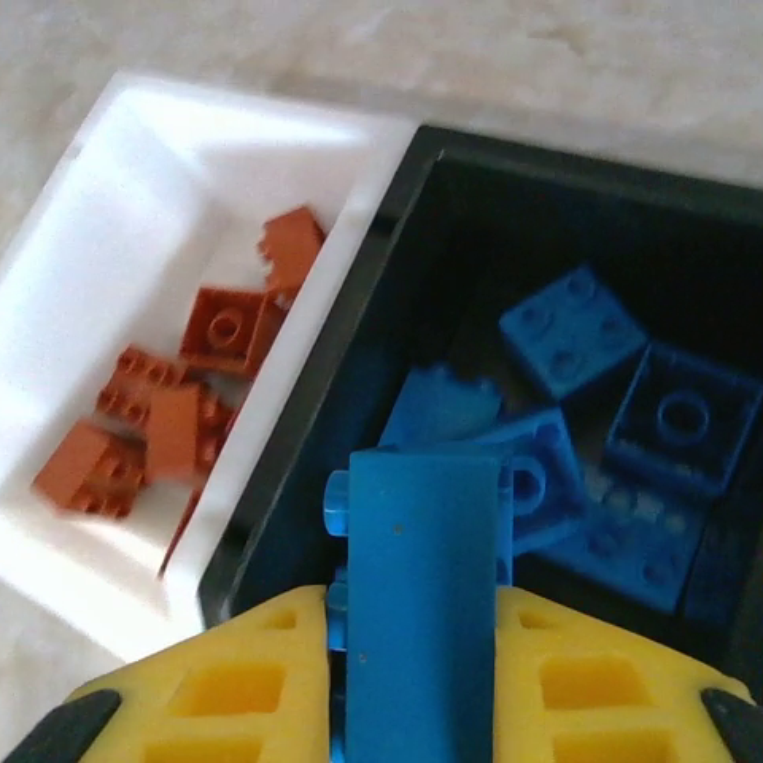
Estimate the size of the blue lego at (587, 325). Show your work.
Physical span ≈ 3.3 cm
Edge pixels: (525, 364), (621, 305)
Span in pixels = sqrt((621 - 525)^2 + (364 - 305)^2) = 113 px
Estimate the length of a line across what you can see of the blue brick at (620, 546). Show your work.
Physical span ≈ 3.0 cm
Edge pixels: (604, 584), (646, 488)
Span in pixels = sqrt((646 - 604)^2 + (584 - 488)^2) = 105 px
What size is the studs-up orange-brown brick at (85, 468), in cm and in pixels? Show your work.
Physical span ≈ 3.3 cm
Edge pixels: (55, 453), (136, 493)
Span in pixels = sqrt((136 - 55)^2 + (493 - 453)^2) = 90 px
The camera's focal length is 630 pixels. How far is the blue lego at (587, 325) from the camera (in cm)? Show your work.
Depth = focal length * physical span / span in pixels = 630 * 3.3 / 113 = 18.4 cm
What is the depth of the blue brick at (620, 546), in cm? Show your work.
Depth = focal length * physical span / span in pixels = 630 * 3.0 / 105 = 18.0 cm
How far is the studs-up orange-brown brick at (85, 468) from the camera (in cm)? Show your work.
Depth = focal length * physical span / span in pixels = 630 * 3.3 / 90 = 23.1 cm
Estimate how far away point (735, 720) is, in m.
0.06
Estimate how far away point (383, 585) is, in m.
0.07
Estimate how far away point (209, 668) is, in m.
0.07
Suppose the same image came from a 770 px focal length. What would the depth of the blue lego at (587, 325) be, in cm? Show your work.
Depth = focal length * physical span / span in pixels = 770 * 3.3 / 113 = 22.5 cm
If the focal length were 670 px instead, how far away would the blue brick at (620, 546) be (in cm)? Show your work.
Depth = focal length * physical span / span in pixels = 670 * 3.0 / 105 = 19.1 cm
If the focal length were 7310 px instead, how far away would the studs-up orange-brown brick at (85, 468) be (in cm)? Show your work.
Depth = focal length * physical span / span in pixels = 7310 * 3.3 / 90 = 268.0 cm
